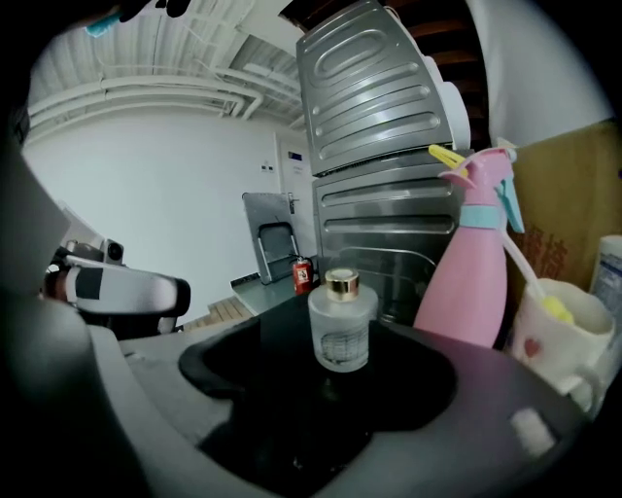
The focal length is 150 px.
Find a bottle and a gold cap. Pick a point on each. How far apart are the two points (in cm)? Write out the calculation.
Bottle: at (348, 300), depth ≈ 13.0 cm
Gold cap: at (335, 284), depth ≈ 13.0 cm
Gap across the image ≈ 2.0 cm
Depth gap = 13.0 - 13.0 = 0.0 cm
Distance = sqrt(gap across the image^2 + depth gap^2) = sqrt(2.0^2 + 0.0^2) = 2.0 cm
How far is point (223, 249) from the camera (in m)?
1.598
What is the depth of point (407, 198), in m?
0.344
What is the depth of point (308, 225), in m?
2.493
